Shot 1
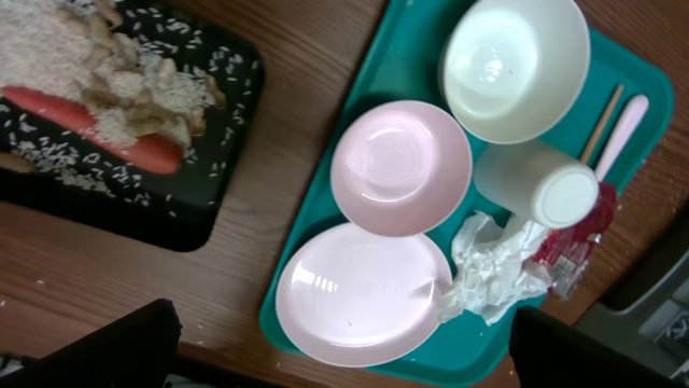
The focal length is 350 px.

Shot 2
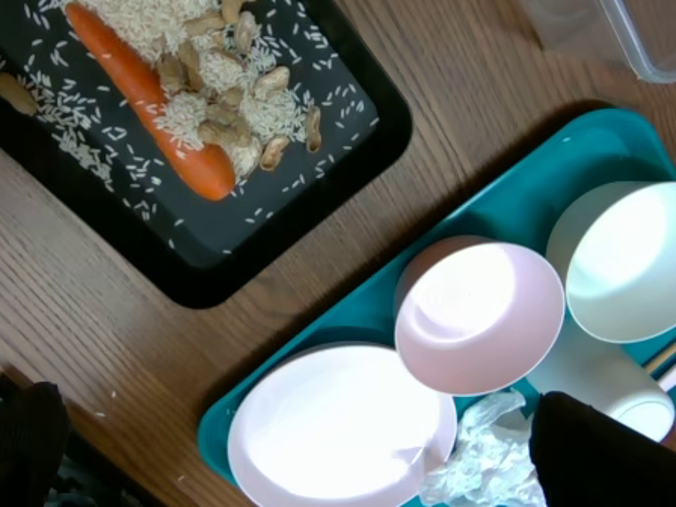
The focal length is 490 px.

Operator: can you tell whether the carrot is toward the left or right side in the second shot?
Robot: left
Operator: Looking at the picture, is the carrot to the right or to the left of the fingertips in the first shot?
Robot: left
